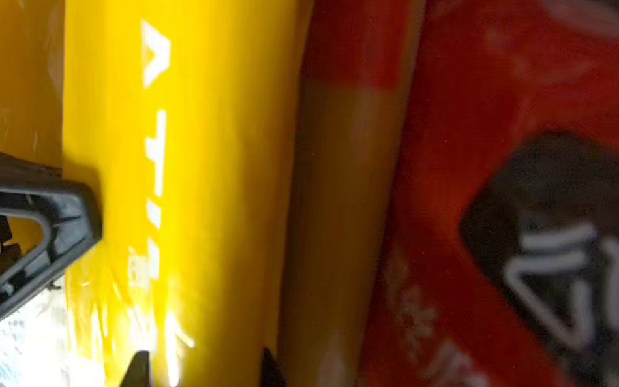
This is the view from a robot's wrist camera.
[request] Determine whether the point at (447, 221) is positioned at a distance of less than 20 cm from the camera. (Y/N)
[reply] Y
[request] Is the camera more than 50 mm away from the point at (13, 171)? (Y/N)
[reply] Y
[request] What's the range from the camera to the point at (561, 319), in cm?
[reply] about 7.5 cm
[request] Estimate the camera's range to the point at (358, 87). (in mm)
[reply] about 90 mm
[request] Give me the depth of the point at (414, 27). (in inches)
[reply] about 3.6 in
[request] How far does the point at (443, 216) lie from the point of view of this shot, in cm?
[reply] about 9.0 cm
